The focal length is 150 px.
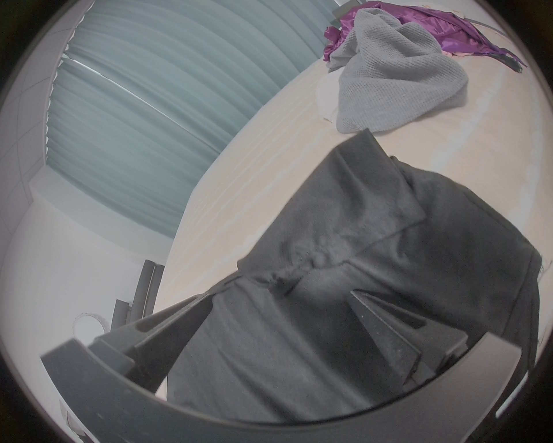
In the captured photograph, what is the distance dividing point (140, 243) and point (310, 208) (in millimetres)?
2559

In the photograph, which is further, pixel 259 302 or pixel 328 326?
pixel 259 302

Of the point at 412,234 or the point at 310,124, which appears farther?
the point at 310,124

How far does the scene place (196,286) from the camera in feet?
0.89

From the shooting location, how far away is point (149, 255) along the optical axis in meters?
1.73

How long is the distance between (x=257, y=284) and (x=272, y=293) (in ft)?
0.07

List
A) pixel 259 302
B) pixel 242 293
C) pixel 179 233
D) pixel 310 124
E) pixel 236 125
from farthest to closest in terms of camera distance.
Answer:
pixel 236 125
pixel 179 233
pixel 310 124
pixel 242 293
pixel 259 302

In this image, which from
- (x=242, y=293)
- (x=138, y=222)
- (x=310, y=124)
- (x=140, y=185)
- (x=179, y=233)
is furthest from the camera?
(x=138, y=222)

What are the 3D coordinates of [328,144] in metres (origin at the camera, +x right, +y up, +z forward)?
(0.069, 0.101, 0.179)

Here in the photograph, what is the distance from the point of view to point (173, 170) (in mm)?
1335

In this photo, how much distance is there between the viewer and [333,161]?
0.292 ft

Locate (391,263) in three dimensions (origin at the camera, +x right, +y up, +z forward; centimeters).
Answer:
(7.3, -2.6, 7.8)

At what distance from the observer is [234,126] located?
3.733 ft

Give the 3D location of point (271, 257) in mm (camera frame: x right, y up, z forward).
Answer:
(-4, -29, 120)

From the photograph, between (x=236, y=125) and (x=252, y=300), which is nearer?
(x=252, y=300)

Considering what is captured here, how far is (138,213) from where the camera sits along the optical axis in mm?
1630

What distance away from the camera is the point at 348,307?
3.32 inches

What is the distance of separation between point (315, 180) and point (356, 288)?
77 mm

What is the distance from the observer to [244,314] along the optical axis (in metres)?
0.14

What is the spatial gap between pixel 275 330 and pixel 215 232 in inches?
10.16

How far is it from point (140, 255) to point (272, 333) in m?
2.47

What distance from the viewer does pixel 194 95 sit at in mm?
882

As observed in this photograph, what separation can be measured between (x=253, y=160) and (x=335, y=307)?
356 mm
